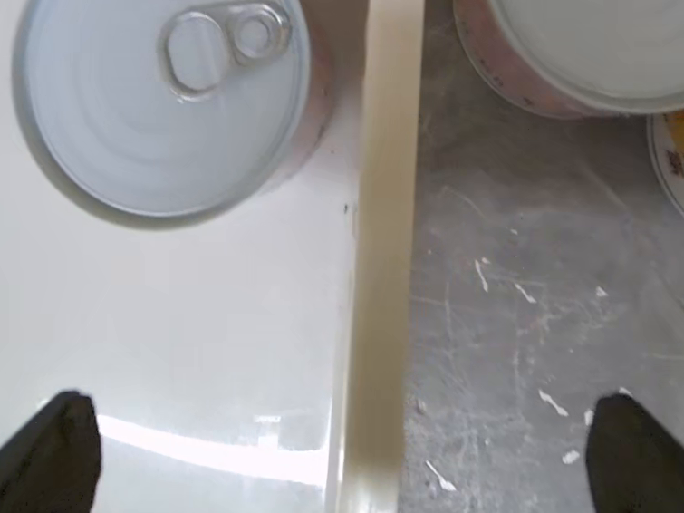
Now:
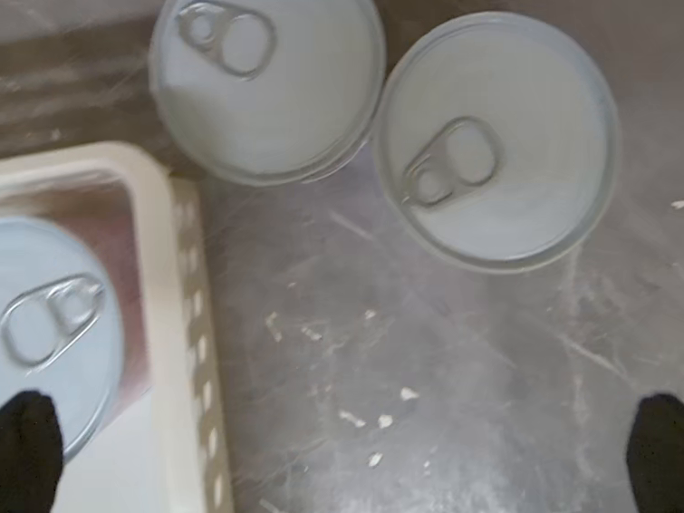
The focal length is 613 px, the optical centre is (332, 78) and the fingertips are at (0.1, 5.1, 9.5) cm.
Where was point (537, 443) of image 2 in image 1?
out of view
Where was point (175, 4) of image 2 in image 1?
out of view
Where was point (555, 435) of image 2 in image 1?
out of view
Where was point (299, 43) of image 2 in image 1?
out of view
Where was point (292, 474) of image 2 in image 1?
[469, 443]
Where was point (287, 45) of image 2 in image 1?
out of view
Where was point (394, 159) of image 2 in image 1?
out of view
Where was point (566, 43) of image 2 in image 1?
out of view
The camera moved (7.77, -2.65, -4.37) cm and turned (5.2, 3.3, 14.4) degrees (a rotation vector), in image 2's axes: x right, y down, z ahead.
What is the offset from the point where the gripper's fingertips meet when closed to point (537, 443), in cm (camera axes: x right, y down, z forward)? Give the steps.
Match in image 1: out of view, so can't triangulate
Depth by eye: about 23.5 cm
Right of the camera: about 7.8 cm
Down from the camera: about 13.1 cm
Offset = (right, down, depth) - fingertips = (7.8, 13.1, 23.5) - (0.1, 5.1, 9.5) = (7.7, 8.0, 14.0) cm
Between the fingers? no
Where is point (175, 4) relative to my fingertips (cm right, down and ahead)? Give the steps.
Match in image 1: out of view, so can't triangulate
Depth by eye: about 20.4 cm
Right of the camera: about -5.2 cm
Down from the camera: about -2.3 cm
Offset = (right, down, depth) - fingertips = (-5.2, -2.3, 20.4) - (0.1, 5.1, 9.5) = (-5.3, -7.4, 10.9) cm
Between the fingers? no
